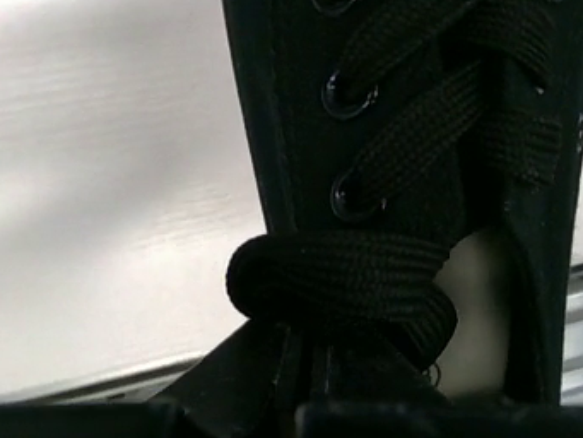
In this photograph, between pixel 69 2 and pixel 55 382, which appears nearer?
pixel 69 2

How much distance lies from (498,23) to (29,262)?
24.5cm

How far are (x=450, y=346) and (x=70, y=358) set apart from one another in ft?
0.79

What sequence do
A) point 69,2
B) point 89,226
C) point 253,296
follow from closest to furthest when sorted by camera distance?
1. point 253,296
2. point 69,2
3. point 89,226

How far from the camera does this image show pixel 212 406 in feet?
0.25

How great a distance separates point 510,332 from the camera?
0.430 ft

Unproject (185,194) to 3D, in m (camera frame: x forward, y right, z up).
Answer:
(0.303, -0.047, 0.011)

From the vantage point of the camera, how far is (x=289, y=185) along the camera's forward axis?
0.12 meters

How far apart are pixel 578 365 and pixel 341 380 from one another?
0.32 metres

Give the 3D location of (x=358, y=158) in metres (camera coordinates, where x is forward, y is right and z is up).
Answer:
(0.115, 0.012, 0.011)

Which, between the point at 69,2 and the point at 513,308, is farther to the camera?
the point at 69,2

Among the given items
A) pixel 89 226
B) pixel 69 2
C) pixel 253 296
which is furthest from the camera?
pixel 89 226

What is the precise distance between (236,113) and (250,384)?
221 millimetres

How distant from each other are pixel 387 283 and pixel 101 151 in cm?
21.2

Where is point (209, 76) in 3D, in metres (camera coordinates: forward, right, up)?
(0.288, -0.035, 0.061)

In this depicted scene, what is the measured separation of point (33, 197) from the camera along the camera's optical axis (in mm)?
295

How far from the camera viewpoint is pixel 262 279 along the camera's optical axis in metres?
0.11

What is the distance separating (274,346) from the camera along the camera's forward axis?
9.8 cm

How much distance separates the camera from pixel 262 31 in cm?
11.4

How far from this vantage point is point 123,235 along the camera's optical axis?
305 mm

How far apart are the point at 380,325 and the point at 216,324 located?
22.4 centimetres

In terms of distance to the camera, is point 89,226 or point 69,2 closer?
point 69,2

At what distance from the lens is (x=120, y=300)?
31.4 centimetres
